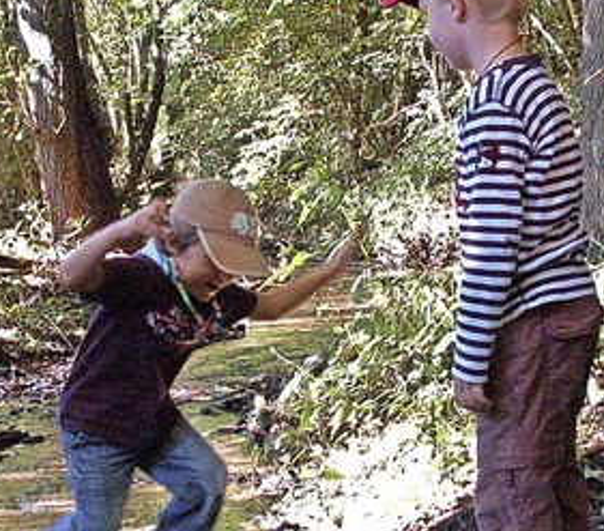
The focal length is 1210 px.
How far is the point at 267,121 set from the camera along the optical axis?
15.1m

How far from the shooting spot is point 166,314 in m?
3.68

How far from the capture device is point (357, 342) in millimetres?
6408

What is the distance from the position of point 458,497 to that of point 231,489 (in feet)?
5.18

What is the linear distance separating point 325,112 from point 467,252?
12.0 meters

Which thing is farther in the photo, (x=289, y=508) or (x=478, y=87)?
(x=289, y=508)

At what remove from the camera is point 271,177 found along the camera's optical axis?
13.5m

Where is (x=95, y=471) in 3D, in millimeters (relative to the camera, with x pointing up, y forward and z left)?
(-650, 3761, 647)

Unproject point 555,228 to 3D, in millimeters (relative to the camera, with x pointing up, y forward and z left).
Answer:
(88, 3073, -615)

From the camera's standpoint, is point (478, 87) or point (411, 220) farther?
point (411, 220)

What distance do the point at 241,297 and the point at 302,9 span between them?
1206 centimetres

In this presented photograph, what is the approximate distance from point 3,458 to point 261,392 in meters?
1.94

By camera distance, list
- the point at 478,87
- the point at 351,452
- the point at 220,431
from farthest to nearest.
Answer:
the point at 220,431 > the point at 351,452 > the point at 478,87

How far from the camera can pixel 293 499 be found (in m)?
5.64

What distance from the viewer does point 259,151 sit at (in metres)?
13.8

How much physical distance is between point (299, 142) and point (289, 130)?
133cm

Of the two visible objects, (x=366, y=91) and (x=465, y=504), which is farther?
(x=366, y=91)

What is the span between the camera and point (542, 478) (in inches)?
122

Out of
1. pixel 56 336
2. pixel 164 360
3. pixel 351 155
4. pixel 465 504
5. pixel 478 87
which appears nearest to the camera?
pixel 478 87

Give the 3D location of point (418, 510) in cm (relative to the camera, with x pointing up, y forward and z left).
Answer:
(-100, 502, -47)

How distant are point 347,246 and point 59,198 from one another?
780cm

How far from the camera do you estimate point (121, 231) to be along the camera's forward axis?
3292mm

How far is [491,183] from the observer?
2.99 m
